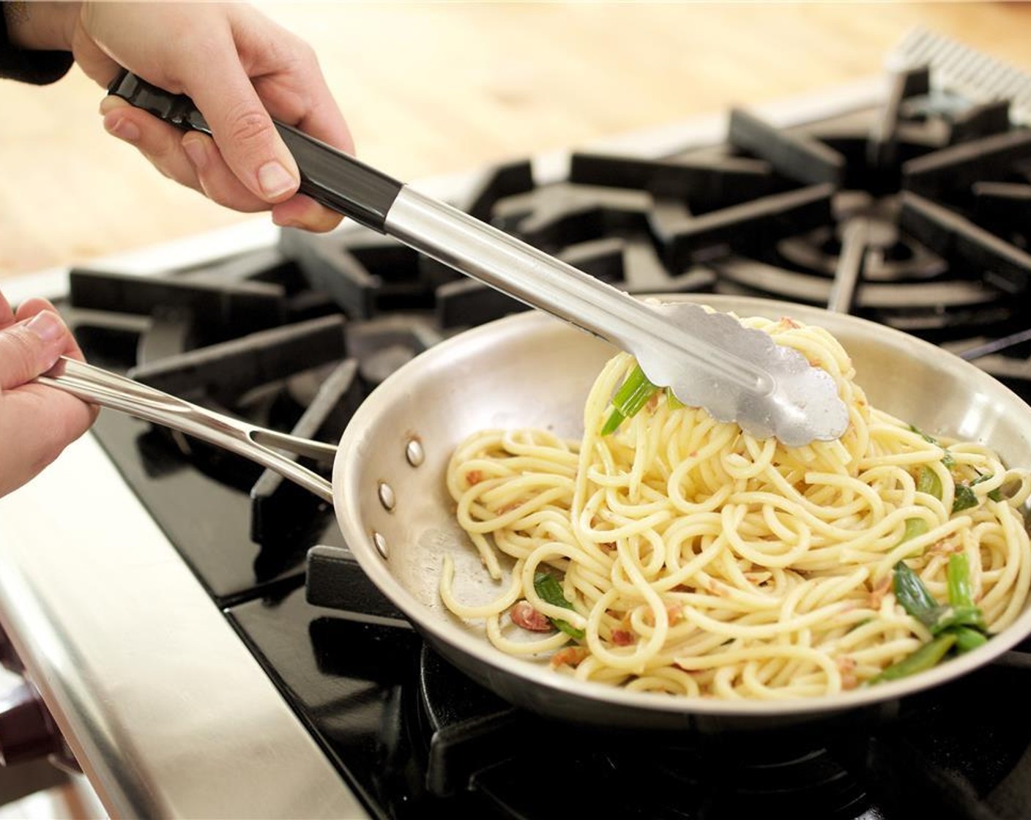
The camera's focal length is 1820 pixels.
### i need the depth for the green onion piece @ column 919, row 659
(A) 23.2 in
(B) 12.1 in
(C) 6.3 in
(A)

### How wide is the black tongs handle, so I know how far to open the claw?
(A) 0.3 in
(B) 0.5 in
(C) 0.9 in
(C)

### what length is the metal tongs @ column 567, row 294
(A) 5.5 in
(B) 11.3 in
(B)

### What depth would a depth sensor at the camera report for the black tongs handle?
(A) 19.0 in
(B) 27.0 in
(B)

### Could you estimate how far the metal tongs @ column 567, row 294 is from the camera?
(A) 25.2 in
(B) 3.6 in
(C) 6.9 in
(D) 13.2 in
(A)

